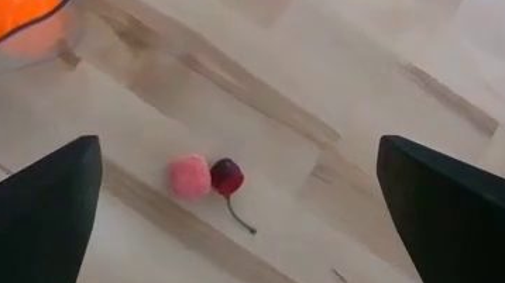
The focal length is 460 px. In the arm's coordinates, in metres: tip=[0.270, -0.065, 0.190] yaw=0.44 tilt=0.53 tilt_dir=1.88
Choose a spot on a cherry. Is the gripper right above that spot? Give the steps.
Cherry: pixel (227, 178)
Where the gripper would land: (203, 157)
Offset right in the image ≈ 0.014 m
Offset up in the image ≈ -0.013 m
Image right, in the arm's axes = (cos(yaw), sin(yaw)) = (cos(0.44), sin(0.44)) = (0.905, 0.426)
Image up, in the arm's axes = (-sin(yaw), cos(yaw)) = (-0.426, 0.905)
Move = offset right · image right + offset up · image up = 0.014 · (0.905, 0.426) + (-0.013) · (-0.426, 0.905) = (0.018, -0.006) m
Target = tip + move = (0.270, -0.065) + (0.018, -0.006) = (0.288, -0.071) m
Distance to move = √(0.018² + (-0.006)²) = 0.019 m
Lined up (within 0.02 m)? 0.019 < 0.02, so yes
